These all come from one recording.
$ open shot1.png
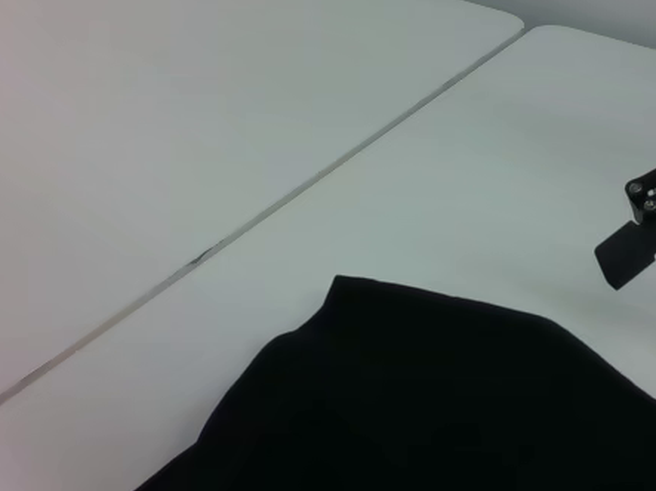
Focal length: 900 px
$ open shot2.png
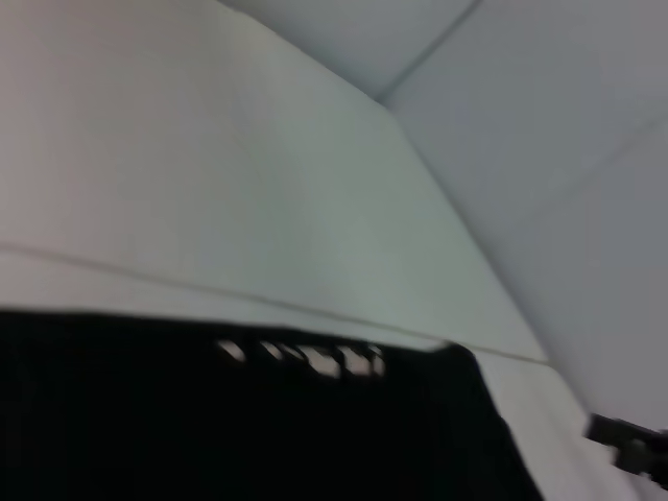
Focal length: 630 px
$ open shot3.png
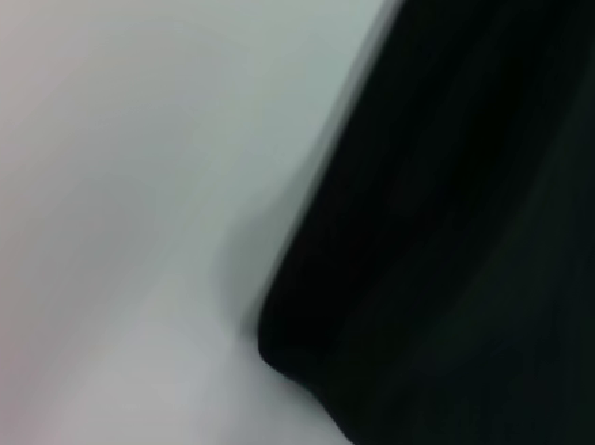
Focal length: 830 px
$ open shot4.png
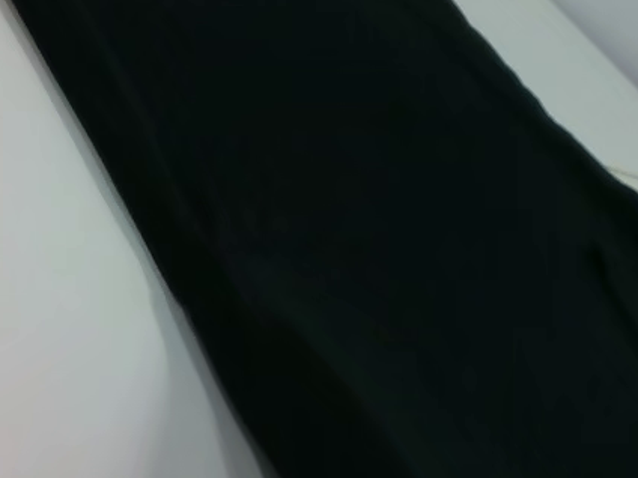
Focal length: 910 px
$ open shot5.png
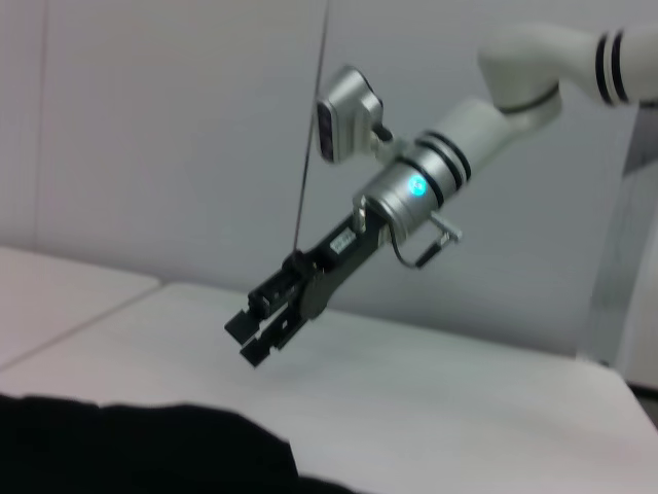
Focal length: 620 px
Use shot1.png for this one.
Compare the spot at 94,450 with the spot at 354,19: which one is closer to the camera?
The spot at 94,450.
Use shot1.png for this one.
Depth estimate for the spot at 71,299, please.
43.2 centimetres.
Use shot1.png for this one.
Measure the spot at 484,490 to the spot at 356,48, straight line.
45.9 centimetres.
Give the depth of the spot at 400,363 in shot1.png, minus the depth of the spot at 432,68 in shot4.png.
-23.8 centimetres.
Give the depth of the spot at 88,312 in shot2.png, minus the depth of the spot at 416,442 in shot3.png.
11.2 centimetres.
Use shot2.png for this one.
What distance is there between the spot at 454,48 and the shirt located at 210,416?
96.6 centimetres.
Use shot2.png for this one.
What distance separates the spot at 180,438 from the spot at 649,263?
78.7 centimetres.
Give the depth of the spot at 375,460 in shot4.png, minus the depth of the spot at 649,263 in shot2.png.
-61.6 centimetres.
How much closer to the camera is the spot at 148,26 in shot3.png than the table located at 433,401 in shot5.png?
44.9 centimetres.
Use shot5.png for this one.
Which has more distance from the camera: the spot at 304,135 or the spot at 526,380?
The spot at 304,135.
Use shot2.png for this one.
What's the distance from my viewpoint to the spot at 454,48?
114.2 centimetres.
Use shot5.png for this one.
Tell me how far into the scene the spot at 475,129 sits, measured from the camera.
53.5 centimetres.
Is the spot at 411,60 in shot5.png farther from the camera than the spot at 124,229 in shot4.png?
Yep.
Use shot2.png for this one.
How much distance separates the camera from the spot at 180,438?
31.5 centimetres.
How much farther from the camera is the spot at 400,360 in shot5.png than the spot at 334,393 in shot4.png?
40.4 centimetres.
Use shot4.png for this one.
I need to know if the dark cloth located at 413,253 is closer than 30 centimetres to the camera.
Nope.
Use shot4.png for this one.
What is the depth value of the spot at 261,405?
29.0 centimetres.
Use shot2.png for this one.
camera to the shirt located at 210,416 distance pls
34.0 centimetres.
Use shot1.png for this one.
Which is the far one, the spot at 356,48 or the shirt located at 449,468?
The spot at 356,48.
